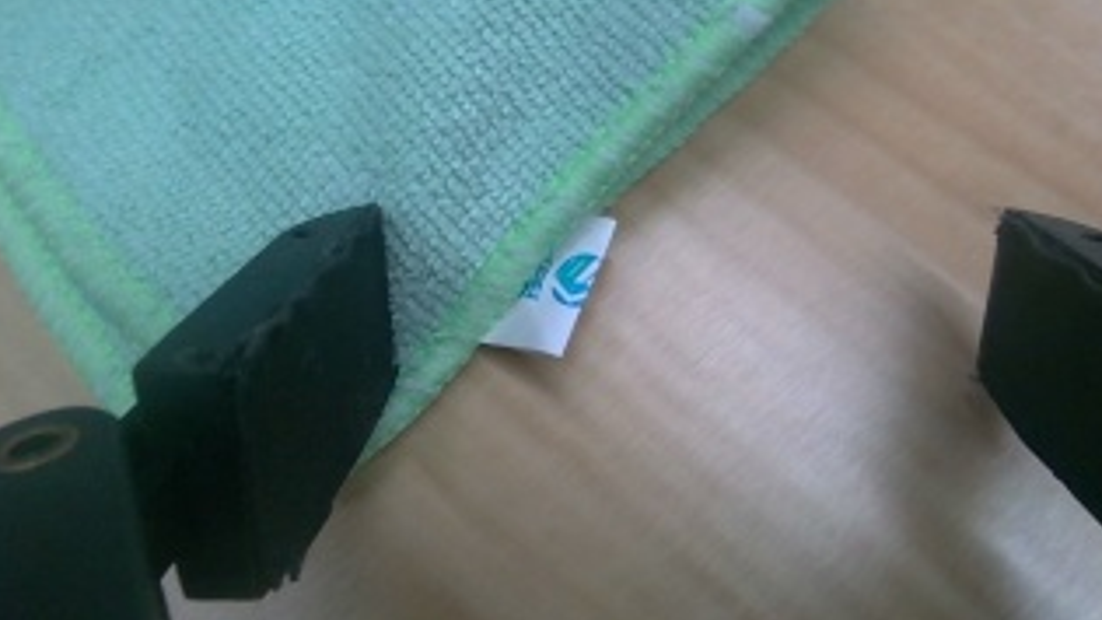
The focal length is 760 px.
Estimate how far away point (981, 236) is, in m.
0.11
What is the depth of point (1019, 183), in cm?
11.5
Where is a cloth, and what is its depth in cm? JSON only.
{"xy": [414, 1], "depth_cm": 9.9}
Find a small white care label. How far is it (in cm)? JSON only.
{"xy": [533, 331], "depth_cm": 10.3}
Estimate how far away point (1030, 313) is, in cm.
7.9
